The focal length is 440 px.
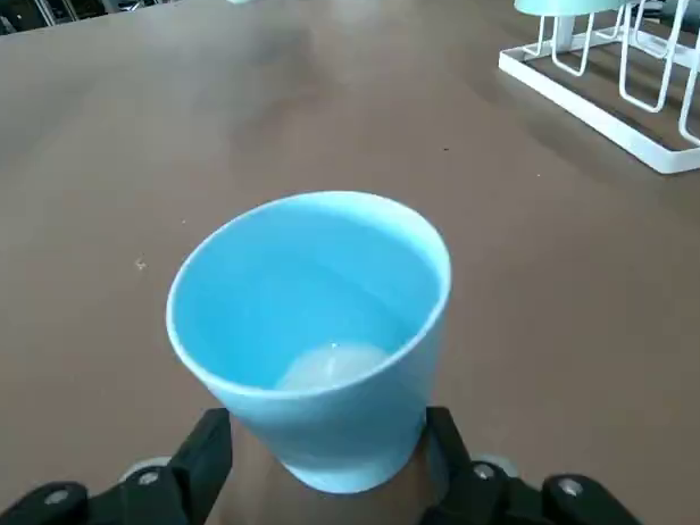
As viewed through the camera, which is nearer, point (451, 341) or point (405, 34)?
point (451, 341)

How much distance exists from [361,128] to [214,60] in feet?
1.022

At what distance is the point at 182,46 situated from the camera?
2.102 ft

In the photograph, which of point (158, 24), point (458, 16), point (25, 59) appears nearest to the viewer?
point (458, 16)

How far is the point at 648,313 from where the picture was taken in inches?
7.53

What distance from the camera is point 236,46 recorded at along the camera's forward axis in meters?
0.604

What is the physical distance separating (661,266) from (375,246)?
0.155 m

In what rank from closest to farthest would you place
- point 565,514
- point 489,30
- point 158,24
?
1. point 565,514
2. point 489,30
3. point 158,24

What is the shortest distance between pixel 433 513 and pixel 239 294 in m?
0.093

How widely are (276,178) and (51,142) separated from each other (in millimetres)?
268

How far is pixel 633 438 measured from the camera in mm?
153

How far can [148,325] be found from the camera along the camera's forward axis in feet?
0.749

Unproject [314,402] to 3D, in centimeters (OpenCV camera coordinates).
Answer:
(-0.8, 3.1, 9.7)

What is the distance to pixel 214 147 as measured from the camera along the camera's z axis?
0.376m

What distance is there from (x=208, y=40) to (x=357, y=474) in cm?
68.0

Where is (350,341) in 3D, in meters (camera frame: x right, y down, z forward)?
(0.000, 0.033, 0.184)

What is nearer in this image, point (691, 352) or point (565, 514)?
point (565, 514)

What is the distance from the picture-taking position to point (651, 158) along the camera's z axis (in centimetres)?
26.7

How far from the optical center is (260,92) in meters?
0.460

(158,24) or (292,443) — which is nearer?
(292,443)

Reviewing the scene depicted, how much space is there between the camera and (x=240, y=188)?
0.320 m

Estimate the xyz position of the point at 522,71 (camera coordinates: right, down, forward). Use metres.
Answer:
(0.153, -0.171, 0.389)

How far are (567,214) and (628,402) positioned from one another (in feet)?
0.392
